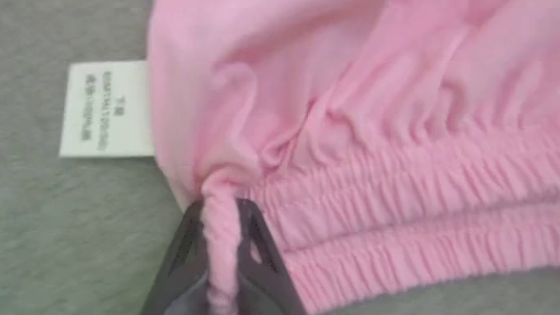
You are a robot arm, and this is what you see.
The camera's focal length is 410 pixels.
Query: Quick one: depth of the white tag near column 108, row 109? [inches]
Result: The white tag near column 108, row 109 sits about 3.9 inches away.
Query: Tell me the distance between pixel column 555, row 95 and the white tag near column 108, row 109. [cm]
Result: About 12.2 centimeters apart.
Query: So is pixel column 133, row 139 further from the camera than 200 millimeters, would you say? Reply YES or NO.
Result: NO.
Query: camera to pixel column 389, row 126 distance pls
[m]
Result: Looks like 0.112 meters.
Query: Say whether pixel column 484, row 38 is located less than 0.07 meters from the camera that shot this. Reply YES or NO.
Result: NO.
